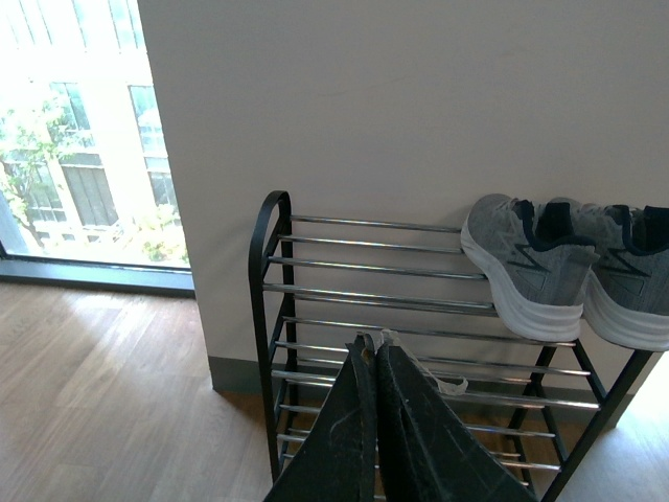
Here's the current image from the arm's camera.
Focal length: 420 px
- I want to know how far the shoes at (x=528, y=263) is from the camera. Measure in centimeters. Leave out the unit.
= 39.9
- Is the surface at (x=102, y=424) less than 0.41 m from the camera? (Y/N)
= N
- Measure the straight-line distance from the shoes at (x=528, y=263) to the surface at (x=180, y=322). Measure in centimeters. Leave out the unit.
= 96.7
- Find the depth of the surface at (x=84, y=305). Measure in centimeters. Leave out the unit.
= 118.3
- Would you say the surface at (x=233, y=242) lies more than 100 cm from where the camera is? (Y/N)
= N
